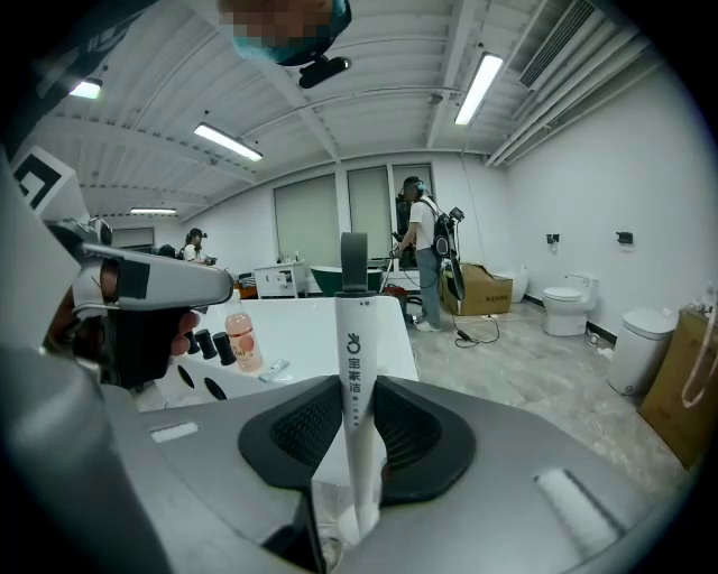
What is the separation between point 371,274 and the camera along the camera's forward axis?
2.636 metres

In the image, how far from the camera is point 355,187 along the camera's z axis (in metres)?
3.045

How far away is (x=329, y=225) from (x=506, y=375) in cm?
340.3

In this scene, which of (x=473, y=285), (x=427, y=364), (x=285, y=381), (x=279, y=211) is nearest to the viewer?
(x=285, y=381)

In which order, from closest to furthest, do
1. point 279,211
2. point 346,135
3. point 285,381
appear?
point 285,381 → point 346,135 → point 279,211

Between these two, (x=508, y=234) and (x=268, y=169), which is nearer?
(x=508, y=234)

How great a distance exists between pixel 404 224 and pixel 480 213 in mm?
1416

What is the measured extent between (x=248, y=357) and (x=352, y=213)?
327.3 cm

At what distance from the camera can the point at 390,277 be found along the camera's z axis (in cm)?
321.6

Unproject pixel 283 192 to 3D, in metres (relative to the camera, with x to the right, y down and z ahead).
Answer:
(-1.649, -2.103, 3.236)

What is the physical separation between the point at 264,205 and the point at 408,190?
3281mm

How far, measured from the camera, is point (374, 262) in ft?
10.832

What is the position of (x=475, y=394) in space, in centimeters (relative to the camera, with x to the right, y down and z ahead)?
(68.0, 61.9, 78.0)

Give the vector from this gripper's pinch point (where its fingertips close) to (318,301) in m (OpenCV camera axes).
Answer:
(-0.231, 0.022, 0.866)

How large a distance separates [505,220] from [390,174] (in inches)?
89.62

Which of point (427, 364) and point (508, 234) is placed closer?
point (427, 364)

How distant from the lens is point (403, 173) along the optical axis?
2786 millimetres

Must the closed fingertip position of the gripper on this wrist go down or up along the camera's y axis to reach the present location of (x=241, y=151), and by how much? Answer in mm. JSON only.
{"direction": "up", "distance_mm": 1963}

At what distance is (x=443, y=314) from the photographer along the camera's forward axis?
2.015 metres

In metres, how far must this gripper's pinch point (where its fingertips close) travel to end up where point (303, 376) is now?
0.297

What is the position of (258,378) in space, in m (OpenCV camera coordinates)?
(-0.225, 0.202, 0.322)

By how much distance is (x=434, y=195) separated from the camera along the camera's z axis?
2650 millimetres

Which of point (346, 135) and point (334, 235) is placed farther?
point (334, 235)

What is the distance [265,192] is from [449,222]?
374.0cm

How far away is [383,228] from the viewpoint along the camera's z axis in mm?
3118

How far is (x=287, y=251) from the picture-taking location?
11.416 ft

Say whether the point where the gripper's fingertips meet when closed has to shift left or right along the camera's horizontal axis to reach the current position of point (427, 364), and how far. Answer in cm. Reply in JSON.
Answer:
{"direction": "right", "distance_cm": 51.3}
